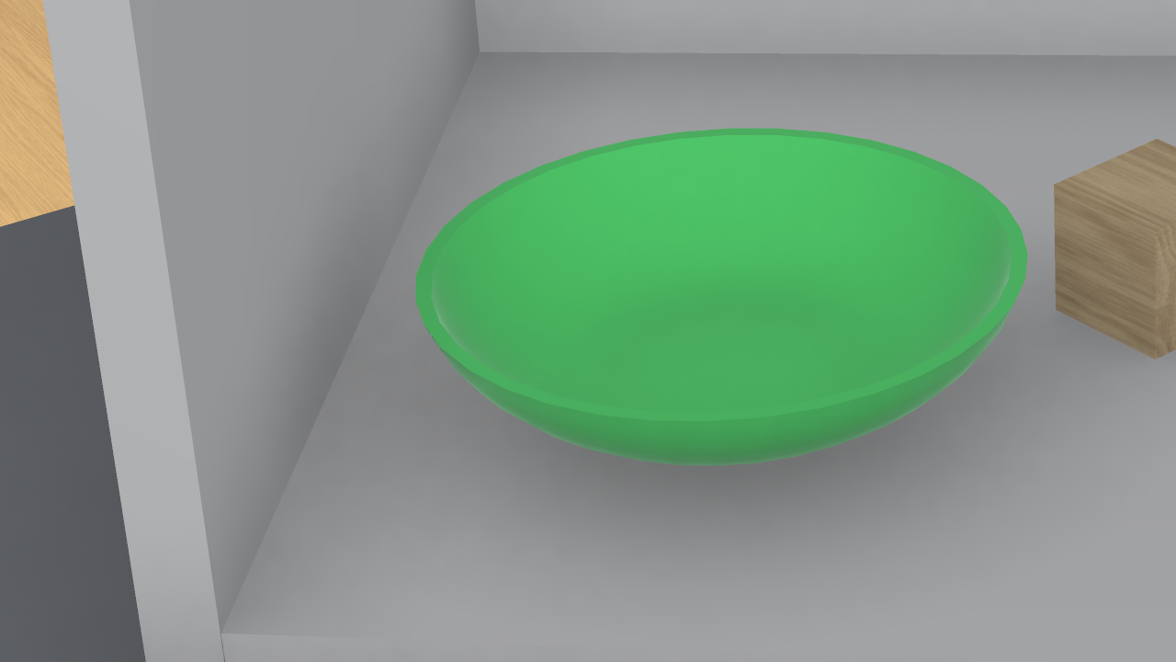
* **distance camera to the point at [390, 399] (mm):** 727
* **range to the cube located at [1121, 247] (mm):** 715
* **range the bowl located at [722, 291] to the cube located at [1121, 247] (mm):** 81
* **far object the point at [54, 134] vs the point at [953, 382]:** point at [54, 134]
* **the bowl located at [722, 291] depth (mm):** 746
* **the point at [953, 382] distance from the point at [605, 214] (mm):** 82
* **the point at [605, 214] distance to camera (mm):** 754
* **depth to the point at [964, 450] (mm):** 695
